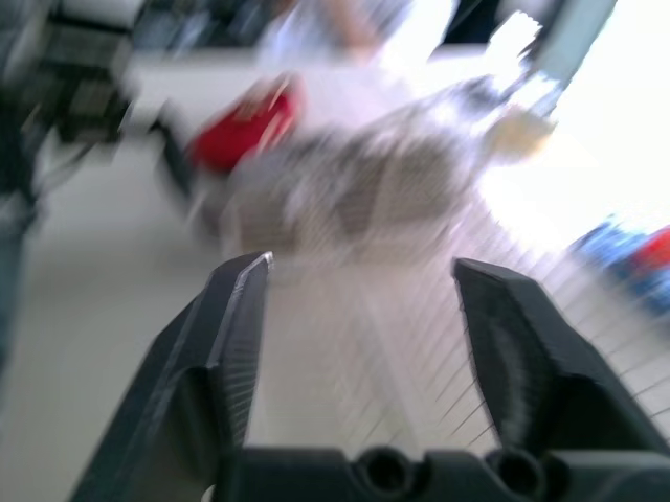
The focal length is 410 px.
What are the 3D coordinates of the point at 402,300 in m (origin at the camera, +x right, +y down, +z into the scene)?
(0.063, 0.048, 0.390)

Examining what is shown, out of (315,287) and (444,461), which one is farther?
(315,287)

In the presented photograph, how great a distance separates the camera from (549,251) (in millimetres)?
440

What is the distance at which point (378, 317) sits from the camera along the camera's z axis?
1.238 ft

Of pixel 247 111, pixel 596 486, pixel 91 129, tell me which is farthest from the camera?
pixel 247 111

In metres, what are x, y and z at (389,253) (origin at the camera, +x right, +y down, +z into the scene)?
(0.055, 0.004, 0.417)

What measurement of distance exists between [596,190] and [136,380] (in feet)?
1.917

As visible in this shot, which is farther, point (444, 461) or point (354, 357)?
point (354, 357)

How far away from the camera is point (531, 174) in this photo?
0.528 meters

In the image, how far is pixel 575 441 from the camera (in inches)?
2.70

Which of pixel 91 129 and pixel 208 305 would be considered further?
pixel 91 129

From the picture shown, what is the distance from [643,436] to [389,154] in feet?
0.929

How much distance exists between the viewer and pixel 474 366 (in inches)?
3.44

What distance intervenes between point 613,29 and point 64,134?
1.176m

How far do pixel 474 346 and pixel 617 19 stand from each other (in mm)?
1193

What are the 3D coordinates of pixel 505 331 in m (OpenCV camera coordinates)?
(0.031, 0.015, 0.074)

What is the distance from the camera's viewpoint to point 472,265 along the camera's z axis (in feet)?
0.303

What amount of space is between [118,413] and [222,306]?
2.3 centimetres

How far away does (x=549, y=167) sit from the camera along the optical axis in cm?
53.9

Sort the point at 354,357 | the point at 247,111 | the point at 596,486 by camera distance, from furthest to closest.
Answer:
the point at 247,111
the point at 354,357
the point at 596,486

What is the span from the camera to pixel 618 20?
0.945 metres

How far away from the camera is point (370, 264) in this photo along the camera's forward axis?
1.362ft

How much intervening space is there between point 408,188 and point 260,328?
0.958 ft
